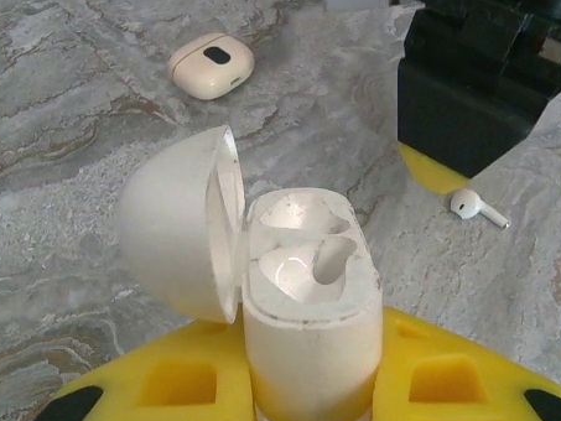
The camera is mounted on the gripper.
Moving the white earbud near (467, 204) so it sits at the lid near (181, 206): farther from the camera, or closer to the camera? closer
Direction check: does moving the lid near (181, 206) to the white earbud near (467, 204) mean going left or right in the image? right
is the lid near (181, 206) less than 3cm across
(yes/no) yes
